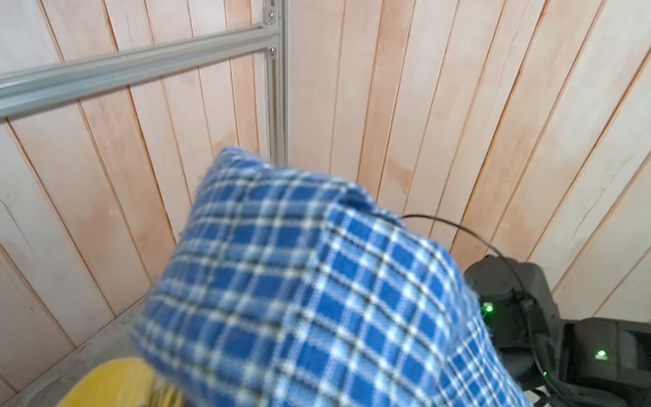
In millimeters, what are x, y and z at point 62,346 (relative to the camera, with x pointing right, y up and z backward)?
(-400, -205, -564)

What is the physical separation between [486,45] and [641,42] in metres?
0.19

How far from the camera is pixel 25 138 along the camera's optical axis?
43.8 cm

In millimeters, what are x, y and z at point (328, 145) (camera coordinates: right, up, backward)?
(10, 122, -751)

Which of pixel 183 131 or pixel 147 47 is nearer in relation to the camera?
pixel 147 47

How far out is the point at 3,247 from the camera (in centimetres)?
46.2

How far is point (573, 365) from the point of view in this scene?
26.0 centimetres

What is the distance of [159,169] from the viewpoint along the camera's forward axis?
601 millimetres

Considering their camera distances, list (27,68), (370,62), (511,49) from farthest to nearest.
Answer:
(370,62) > (511,49) > (27,68)

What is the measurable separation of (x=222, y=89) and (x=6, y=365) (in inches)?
19.30

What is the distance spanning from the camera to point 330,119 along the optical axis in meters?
0.72

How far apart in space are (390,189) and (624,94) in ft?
1.36

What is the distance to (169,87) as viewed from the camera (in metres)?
0.56

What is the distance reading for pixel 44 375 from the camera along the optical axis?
0.54 m

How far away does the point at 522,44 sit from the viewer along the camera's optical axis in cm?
45.1

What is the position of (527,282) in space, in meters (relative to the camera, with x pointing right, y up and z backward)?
(0.169, -0.062, -0.263)

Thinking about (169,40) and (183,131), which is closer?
(169,40)

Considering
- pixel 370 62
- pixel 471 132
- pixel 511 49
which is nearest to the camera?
pixel 511 49

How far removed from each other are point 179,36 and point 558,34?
21.84 inches

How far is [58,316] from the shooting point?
0.55 meters

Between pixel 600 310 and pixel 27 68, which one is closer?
pixel 27 68

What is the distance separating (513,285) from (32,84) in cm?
53.9

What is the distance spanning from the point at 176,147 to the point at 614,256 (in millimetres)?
762
